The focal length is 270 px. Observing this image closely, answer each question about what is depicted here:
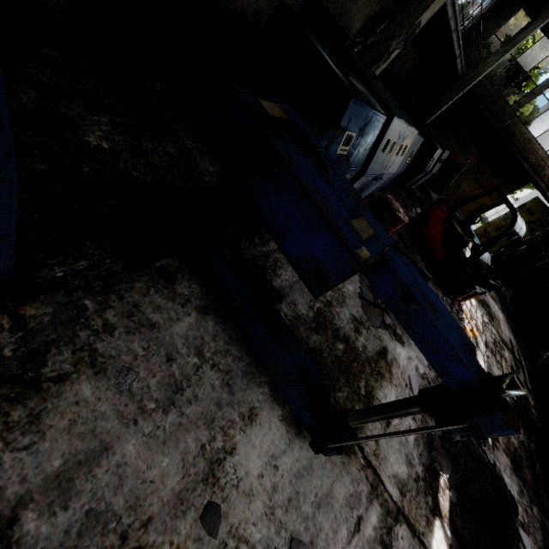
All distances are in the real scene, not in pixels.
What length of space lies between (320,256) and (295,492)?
2.17 metres

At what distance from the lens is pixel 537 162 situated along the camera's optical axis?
1529 cm

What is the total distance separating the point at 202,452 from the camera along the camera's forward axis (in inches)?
78.4

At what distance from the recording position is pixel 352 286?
15.1ft

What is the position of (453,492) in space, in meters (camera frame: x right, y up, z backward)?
(2.35, -2.87, -3.60)

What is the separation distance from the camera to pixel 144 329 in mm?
2146

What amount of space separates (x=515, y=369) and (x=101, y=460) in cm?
1130

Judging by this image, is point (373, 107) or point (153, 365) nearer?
point (153, 365)

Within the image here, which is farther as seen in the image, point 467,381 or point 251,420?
point 251,420

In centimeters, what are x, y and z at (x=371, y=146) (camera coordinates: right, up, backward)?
(146, 194, -415)

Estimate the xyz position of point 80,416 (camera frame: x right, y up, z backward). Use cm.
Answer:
(-118, -86, -167)

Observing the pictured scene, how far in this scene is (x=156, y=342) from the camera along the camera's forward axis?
2156mm

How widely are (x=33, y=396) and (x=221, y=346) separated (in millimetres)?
1297

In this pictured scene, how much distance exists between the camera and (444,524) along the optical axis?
10.6ft

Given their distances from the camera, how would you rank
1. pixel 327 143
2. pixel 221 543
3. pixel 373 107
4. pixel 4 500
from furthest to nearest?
pixel 373 107 > pixel 327 143 > pixel 221 543 > pixel 4 500

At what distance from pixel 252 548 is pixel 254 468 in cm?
45

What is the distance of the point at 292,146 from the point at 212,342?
1.79m

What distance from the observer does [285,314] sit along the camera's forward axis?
10.6ft

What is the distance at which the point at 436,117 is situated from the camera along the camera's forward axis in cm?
1722

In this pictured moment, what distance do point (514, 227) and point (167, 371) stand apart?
851 centimetres

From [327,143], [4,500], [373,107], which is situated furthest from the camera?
[373,107]

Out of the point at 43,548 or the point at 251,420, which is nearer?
the point at 43,548

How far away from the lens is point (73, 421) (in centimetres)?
164
